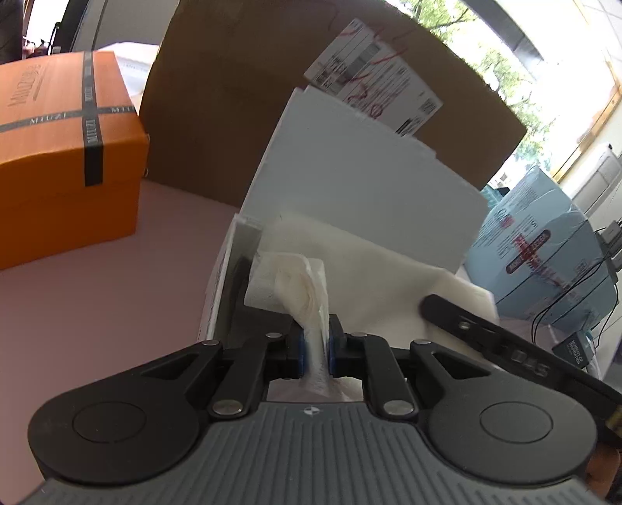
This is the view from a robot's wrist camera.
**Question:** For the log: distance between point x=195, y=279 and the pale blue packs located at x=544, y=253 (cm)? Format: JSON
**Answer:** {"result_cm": 54.8}

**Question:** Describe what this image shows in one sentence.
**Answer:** A black gripper is holding some thin white wrapping material over an open white box on a pink surface, with a brown cardboard box behind it, an orange box on the left and pale blue packages on the right.

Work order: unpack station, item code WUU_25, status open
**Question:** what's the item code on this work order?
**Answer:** The item code is WUU_25.

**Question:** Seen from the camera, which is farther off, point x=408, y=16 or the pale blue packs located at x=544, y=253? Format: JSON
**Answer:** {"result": "pale blue packs located at x=544, y=253"}

